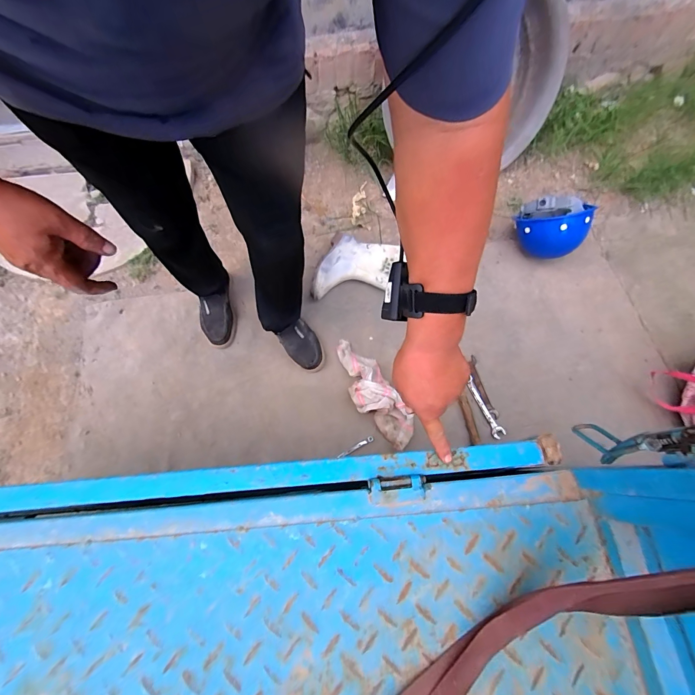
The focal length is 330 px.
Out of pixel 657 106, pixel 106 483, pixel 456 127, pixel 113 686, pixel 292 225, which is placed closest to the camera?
pixel 456 127

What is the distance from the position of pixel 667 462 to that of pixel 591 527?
14.3 centimetres

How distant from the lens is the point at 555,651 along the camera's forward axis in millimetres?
350

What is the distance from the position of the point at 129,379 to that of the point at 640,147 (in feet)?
6.496

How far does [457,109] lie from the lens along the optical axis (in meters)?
0.250

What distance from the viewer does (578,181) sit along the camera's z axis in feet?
4.052

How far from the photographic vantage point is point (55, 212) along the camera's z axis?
34.4 centimetres

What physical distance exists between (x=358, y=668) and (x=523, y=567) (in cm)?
21.0

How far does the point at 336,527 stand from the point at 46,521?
1.172ft

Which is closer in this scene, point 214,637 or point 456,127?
point 456,127

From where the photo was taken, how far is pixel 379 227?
3.746 ft

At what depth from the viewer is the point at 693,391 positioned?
844 mm

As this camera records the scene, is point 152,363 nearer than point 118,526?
No

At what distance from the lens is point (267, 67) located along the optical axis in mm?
396

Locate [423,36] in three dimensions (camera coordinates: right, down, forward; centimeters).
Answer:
(4.3, -17.8, 19.1)

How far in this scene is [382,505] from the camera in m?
0.406

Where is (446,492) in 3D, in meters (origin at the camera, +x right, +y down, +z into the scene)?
(0.122, 0.178, 0.412)

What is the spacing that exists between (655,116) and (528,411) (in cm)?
137.6

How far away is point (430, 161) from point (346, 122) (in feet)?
3.848

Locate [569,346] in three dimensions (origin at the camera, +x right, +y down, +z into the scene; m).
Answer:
(0.660, -0.003, 0.994)

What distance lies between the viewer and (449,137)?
0.262 m

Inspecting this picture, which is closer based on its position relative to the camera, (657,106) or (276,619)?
(276,619)

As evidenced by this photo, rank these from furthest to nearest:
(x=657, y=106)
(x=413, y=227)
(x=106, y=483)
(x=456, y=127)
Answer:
(x=657, y=106), (x=106, y=483), (x=413, y=227), (x=456, y=127)
